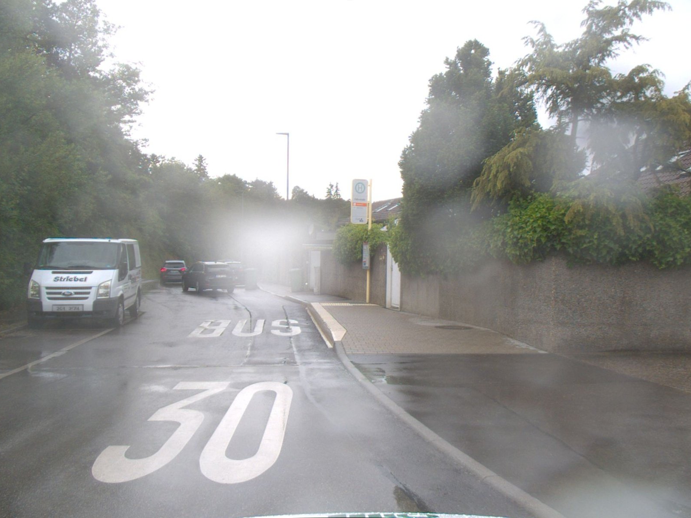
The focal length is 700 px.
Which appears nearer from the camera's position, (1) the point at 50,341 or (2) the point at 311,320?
(1) the point at 50,341

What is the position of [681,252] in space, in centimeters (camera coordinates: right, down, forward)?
(531, -10, 1101)

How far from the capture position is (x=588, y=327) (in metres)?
11.3

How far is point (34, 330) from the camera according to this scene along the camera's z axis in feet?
48.7

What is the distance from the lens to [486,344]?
38.5 feet

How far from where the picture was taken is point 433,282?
54.4 feet

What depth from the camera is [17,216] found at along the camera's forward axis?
17661 mm

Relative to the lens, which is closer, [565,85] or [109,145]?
[565,85]

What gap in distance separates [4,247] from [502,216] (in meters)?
13.1

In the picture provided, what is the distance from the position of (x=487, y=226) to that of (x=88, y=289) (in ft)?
27.9

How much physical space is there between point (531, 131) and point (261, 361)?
7627mm

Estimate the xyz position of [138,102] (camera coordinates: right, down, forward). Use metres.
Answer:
(-10.32, -7.46, 34.69)

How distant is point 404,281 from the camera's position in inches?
742

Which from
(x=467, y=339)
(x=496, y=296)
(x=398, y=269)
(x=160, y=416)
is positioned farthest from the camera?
(x=398, y=269)

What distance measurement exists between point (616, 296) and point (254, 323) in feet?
26.9

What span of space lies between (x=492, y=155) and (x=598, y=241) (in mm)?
3439

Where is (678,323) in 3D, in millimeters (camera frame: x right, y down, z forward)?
(5503, 1024, 11506)

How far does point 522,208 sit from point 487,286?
206 centimetres

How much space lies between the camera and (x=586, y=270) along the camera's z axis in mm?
11302

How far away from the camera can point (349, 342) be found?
11810 millimetres

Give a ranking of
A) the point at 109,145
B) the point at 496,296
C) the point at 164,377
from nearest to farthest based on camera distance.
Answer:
the point at 164,377, the point at 496,296, the point at 109,145

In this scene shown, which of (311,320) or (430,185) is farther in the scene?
(311,320)

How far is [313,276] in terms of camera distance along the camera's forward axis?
3278cm
